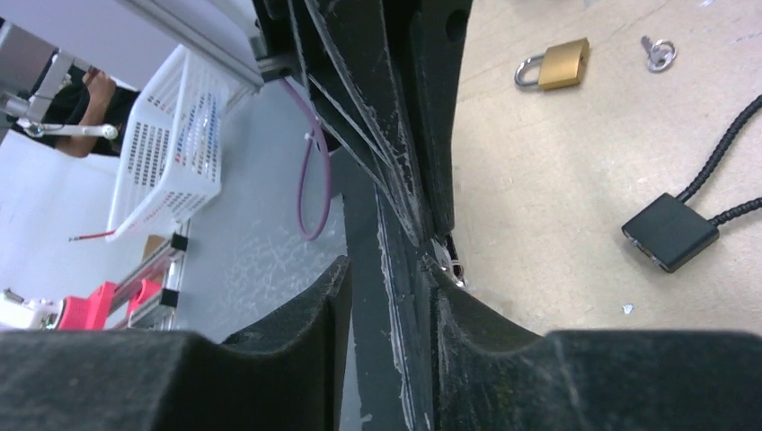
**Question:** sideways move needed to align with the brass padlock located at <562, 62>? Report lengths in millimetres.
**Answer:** 136 millimetres right, approximately.

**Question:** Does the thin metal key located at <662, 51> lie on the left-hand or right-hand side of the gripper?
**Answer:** Looks like right.

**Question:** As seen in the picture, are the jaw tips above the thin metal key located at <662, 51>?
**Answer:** No.

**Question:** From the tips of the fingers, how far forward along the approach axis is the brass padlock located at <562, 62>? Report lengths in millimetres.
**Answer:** 202 millimetres ahead.

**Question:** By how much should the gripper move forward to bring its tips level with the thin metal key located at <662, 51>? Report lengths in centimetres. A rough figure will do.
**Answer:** 17 centimetres or so.

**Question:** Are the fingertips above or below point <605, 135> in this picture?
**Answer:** In the picture, the fingertips are below point <605, 135>.

